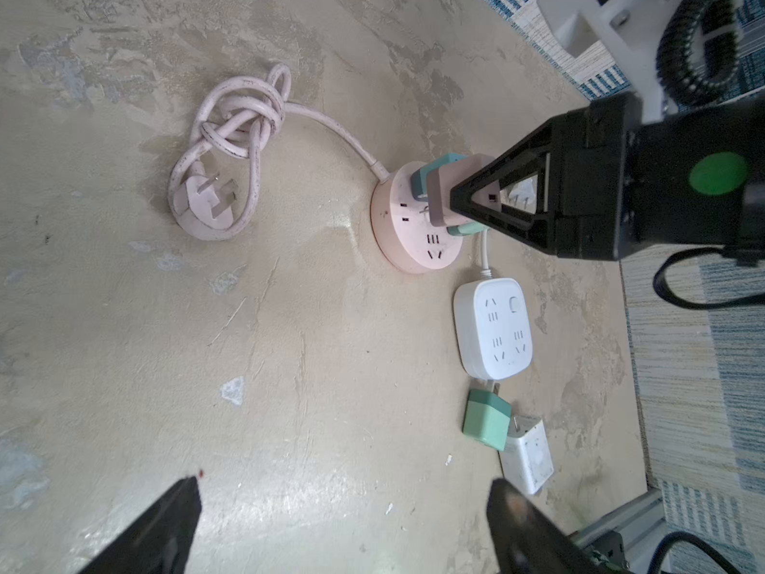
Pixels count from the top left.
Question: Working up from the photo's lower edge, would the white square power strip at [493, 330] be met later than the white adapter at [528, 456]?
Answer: Yes.

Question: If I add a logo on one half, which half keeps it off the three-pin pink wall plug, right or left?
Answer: Right.

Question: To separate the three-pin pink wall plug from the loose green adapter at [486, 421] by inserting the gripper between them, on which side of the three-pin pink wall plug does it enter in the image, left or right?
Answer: Right.

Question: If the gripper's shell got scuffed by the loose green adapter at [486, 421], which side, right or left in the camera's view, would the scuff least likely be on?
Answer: Left.

